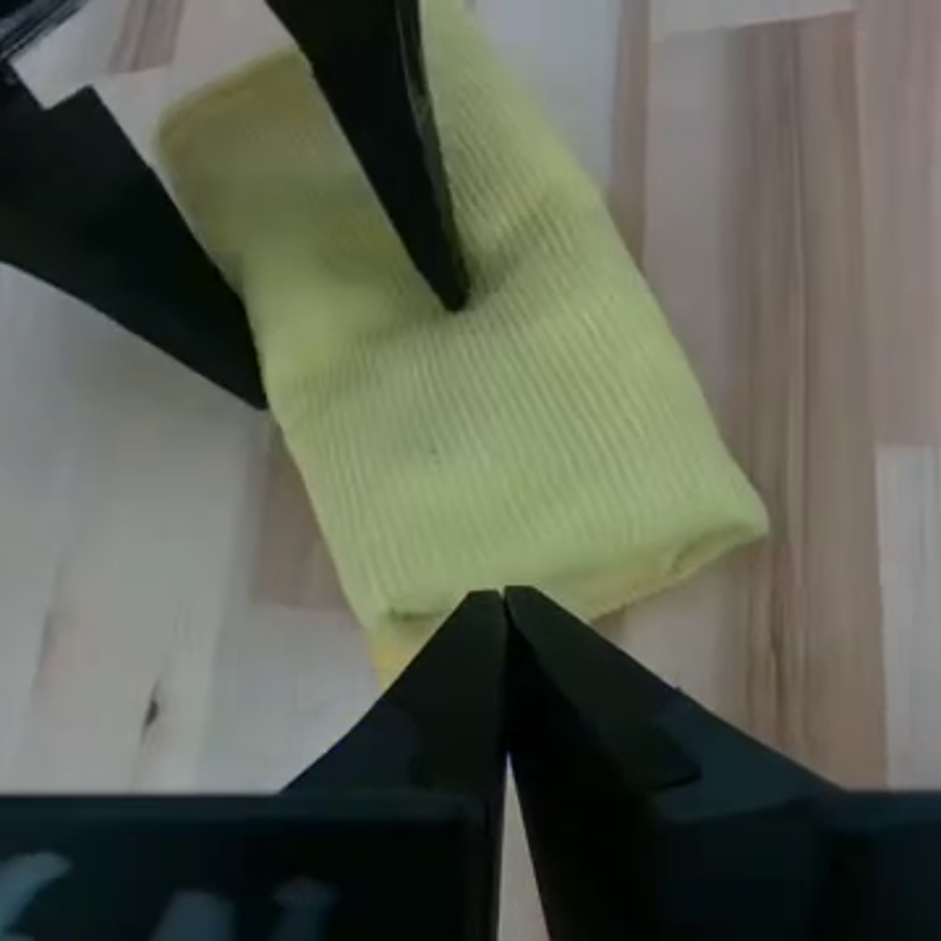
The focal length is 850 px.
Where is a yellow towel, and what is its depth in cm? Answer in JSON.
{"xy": [500, 429], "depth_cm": 15.4}
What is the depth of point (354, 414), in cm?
16.3
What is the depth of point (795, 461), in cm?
16.1
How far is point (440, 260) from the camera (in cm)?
15.9
